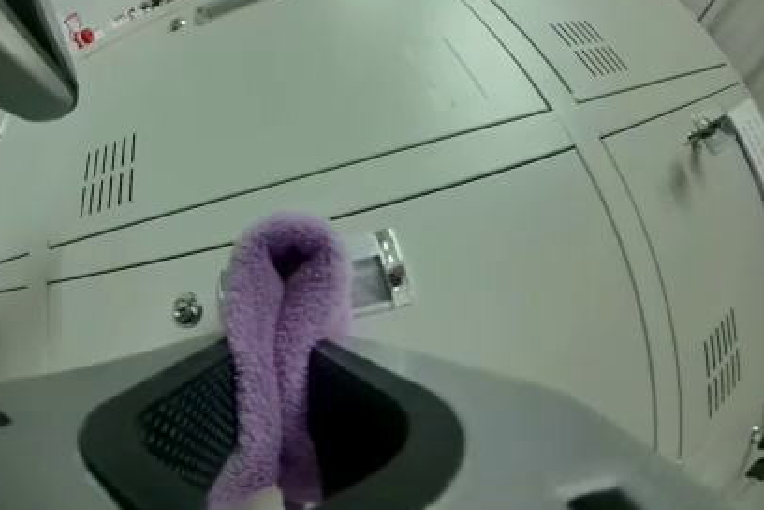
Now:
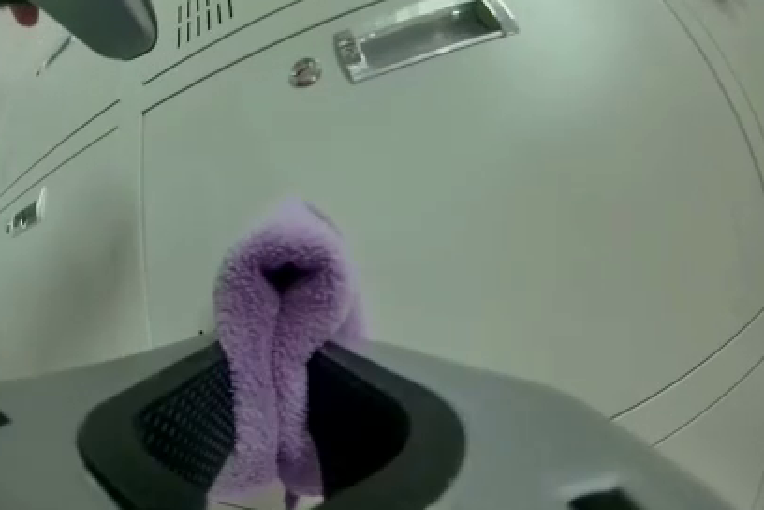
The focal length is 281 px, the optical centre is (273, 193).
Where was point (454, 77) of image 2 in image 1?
hidden
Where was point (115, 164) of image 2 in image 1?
[25, 326]
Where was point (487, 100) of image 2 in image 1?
hidden
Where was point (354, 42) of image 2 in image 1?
hidden
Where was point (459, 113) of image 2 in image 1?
hidden
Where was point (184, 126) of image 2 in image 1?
[81, 322]
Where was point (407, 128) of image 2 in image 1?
hidden
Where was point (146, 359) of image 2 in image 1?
on the gripper
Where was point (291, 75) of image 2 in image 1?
[173, 309]
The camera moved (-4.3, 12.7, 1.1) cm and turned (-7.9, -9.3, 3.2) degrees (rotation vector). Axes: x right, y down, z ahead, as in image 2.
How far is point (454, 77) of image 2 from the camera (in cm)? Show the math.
Same point in image 1: hidden, so can't triangulate
Depth ≈ 13.0 cm
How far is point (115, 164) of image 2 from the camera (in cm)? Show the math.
Same point in image 1: (25, 326)
Lens distortion: too large to triangulate
Depth ≈ 22.8 cm
